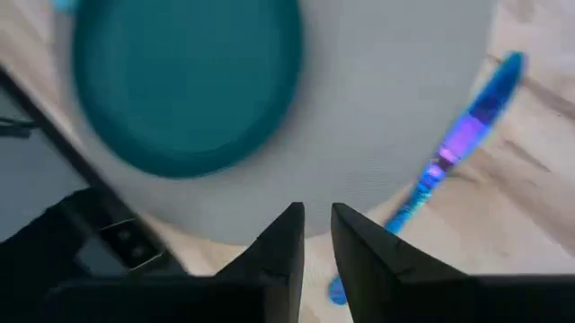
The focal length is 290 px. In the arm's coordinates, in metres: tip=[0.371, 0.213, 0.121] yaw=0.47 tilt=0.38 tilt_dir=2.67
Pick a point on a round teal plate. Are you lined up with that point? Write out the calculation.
Round teal plate: pixel (186, 64)
Going straight down, the gripper lands at: (339, 179)
Offset right in the image ≈ -0.127 m
Offset up in the image ≈ 0.095 m
Image right, in the arm's axes = (cos(yaw), sin(yaw)) = (cos(0.47), sin(0.47)) = (0.892, 0.453)
Image up, in the arm's axes = (-sin(yaw), cos(yaw)) = (-0.453, 0.892)
Move = offset right * image right + offset up * image up = -0.127 * (0.892, 0.453) + 0.095 * (-0.453, 0.892) = (-0.156, 0.027) m
New position = tip + move = (0.371, 0.213) + (-0.156, 0.027) = (0.215, 0.240) m
Length of the move = sqrt((-0.156)^2 + 0.027^2) = 0.158 m
Lined up (within 0.02 m)? 0.158 >= 0.02, so no
